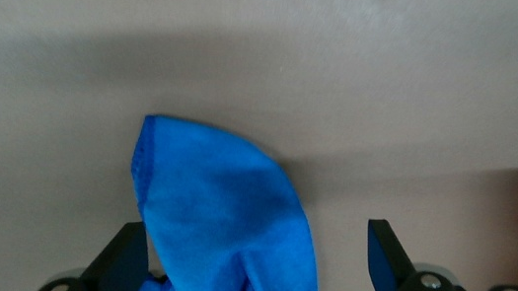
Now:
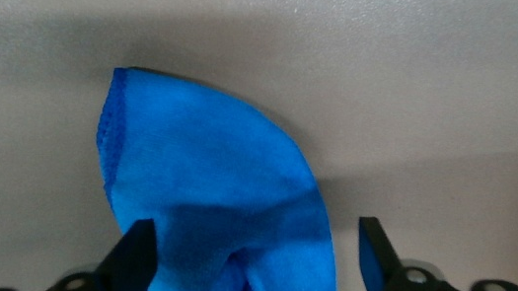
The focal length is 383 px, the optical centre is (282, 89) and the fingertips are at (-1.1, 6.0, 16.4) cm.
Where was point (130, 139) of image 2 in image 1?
[157, 169]
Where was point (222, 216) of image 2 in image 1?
[227, 226]
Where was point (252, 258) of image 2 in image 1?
[250, 258]
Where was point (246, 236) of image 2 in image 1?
[245, 241]
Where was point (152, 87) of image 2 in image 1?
[174, 129]
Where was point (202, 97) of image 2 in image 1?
[212, 136]
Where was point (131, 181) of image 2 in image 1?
[159, 200]
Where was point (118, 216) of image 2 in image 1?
[149, 227]
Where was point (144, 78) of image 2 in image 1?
[168, 123]
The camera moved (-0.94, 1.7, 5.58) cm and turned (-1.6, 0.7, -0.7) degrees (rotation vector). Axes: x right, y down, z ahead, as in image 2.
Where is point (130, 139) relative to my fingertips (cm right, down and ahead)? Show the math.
In image 1: (157, 169)
Lens distortion: small
Corrected for the turn = (157, 169) rotated by (1.6, -0.7, 0.7) degrees = (152, 157)
Parallax in x = 152 - 130 = 22 px
Pixels from centre = 152 - 282 = -130 px
Depth = (focal length * move right - pixels from centre * move ahead) / parallax = (383 * (-0.94) - (-130) * 5.58) / 22 = (-360.02 - (-725.4)) / 22 = 365.38 / 22 = 16.6 cm
Right of the camera = (x - centre x) * depth / focal length = (130 - 282) * 16.6 / 383 = -6.6 cm
Down from the camera = (y - centre y) * depth / focal length = (139 - 89) * 16.6 / 383 = 2.2 cm
From the fingertips = (right, down, depth) - fingertips = (-6.6, 2.2, 16.6) - (-1.1, 6.0, 16.4) = (-5.5, -3.8, 0.2) cm
Would the fingertips close on that exact spot? no
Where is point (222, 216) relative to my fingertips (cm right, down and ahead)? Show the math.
In image 1: (227, 226)
Lens distortion: small
Corrected for the turn = (227, 226) rotated by (1.6, -0.7, 0.7) degrees = (221, 214)
Parallax in y = 214 - 216 = -2 px, too small to triangulate
Estimated depth ≈ 15.9 cm
Right of the camera = (x - centre x) * depth / focal length = (222 - 282) * 15.9 / 383 = -2.5 cm
Down from the camera = (y - centre y) * depth / focal length = (216 - 89) * 15.9 / 383 = 5.3 cm
From the fingertips = (right, down, depth) - fingertips = (-2.5, 5.3, 15.9) - (-1.1, 6.0, 16.4) = (-1.4, -0.7, -0.5) cm
Would the fingertips close on that exact spot? yes
